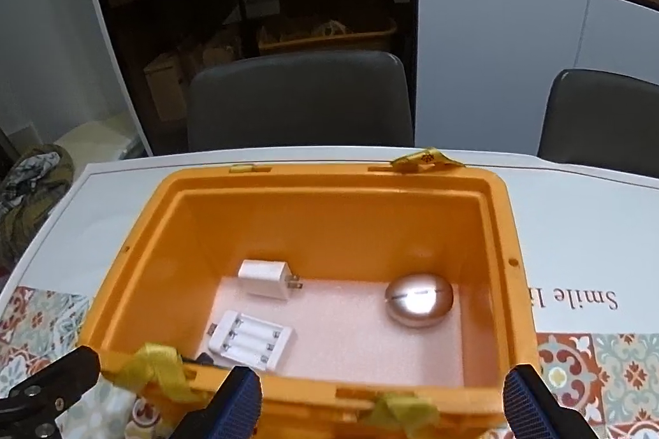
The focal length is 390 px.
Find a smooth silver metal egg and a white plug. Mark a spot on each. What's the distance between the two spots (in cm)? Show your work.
Smooth silver metal egg: at (420, 301), depth ~ 35.3 cm
White plug: at (260, 277), depth ~ 36.1 cm
Gap in the image plane ~ 15.1 cm
Depth gap = 36.1 - 35.3 = 0.8 cm
Straight-line distance = sqrt(gap in the image plane**2 + depth gap**2) = sqrt(15.1**2 + 0.8**2) = 15.1 cm
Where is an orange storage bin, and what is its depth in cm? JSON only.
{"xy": [349, 229], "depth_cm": 33.8}
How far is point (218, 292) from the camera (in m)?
0.395
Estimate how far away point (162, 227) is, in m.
0.291
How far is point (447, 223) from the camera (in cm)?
32.4
